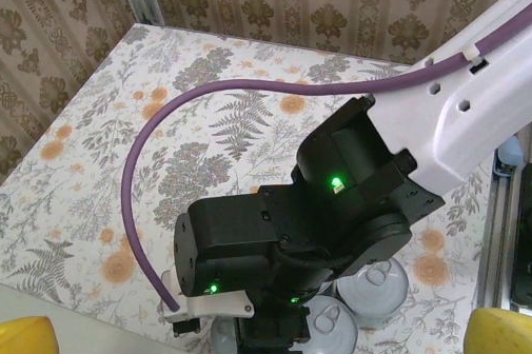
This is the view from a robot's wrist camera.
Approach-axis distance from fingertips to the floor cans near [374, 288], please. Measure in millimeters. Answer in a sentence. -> The approach depth from the fingertips to the floor cans near [374, 288] is about 273 mm.
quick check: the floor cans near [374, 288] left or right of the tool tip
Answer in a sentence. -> Relative to my fingers, the floor cans near [374, 288] are on my right.
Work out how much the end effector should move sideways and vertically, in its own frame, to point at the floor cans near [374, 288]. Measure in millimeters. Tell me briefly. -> The gripper should go 127 mm right and 218 mm down.
